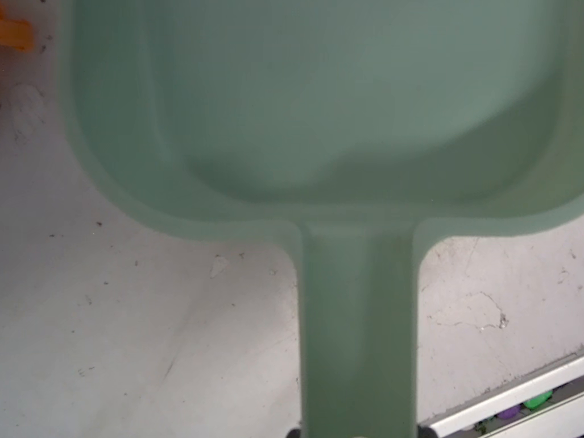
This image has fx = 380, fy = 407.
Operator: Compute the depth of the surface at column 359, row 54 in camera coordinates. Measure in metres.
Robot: From the lens, the surface at column 359, row 54 is about 0.119 m away.
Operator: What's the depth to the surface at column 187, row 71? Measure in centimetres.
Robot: The surface at column 187, row 71 is at a depth of 12.7 cm.
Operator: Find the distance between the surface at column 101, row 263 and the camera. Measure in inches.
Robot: The surface at column 101, row 263 sits 6.4 in from the camera.
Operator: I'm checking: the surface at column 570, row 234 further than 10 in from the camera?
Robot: No
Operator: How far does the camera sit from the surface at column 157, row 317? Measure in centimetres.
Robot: The camera sees the surface at column 157, row 317 at a depth of 16.5 cm.
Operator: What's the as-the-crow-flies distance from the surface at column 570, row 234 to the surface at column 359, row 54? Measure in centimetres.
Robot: The surface at column 359, row 54 lies at a distance from the surface at column 570, row 234 of about 10.1 cm.
